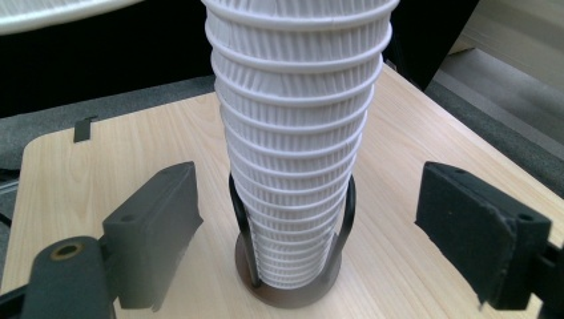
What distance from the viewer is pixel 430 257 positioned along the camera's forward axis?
30.2 cm

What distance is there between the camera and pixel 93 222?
0.323 m

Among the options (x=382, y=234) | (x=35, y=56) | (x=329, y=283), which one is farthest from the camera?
(x=35, y=56)

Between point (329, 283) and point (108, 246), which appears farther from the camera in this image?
point (329, 283)

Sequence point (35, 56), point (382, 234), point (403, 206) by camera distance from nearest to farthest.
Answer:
point (382, 234), point (403, 206), point (35, 56)

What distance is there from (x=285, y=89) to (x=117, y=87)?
1454mm

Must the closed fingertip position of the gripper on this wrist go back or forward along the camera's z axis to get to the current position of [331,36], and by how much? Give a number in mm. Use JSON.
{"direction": "back", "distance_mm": 18}

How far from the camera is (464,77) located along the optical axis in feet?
5.557

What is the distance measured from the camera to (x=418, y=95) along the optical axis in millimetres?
488

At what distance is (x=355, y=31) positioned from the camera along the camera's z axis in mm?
96

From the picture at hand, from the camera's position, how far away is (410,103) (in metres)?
0.473

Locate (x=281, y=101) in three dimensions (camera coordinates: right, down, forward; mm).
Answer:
(0, -22, 111)

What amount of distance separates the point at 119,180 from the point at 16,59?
3.709 ft

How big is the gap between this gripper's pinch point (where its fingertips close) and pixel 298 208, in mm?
57

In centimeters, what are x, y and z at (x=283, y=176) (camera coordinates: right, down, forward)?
(0.1, 0.8, 14.4)

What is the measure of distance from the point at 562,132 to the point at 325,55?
1862mm

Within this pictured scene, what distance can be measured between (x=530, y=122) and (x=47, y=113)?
94.77 inches

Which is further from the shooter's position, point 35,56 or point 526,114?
point 526,114

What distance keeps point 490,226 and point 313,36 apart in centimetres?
7.3

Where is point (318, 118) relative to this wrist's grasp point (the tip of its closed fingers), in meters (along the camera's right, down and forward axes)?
(0.006, -0.023, 0.006)

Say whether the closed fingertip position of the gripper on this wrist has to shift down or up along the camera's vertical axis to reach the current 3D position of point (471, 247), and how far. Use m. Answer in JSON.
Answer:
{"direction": "down", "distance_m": 0.017}

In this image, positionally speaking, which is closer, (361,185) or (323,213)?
(323,213)

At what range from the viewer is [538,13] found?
4.007 ft

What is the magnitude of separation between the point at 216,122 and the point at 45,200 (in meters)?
0.230

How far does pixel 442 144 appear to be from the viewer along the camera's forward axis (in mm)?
412

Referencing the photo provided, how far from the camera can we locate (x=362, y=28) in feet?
0.316

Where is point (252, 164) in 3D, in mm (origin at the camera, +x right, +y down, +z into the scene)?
(-15, 3, 147)
